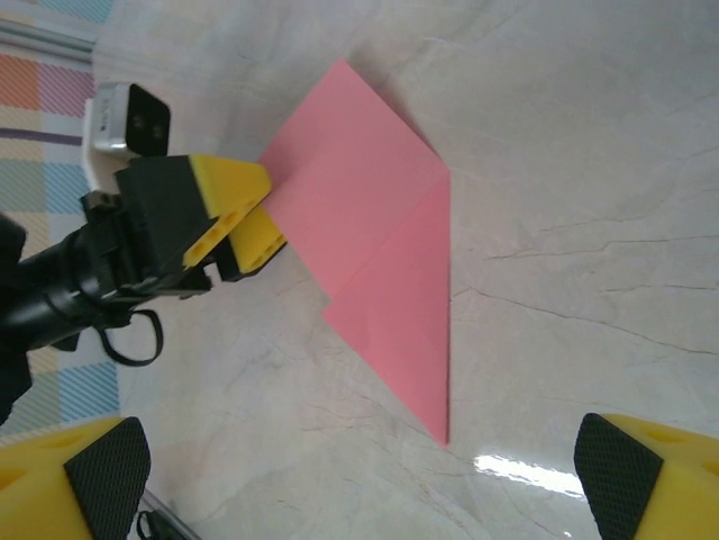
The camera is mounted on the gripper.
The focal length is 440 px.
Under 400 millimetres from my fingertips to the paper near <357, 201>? Yes.
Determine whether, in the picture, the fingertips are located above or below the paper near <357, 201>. Below.
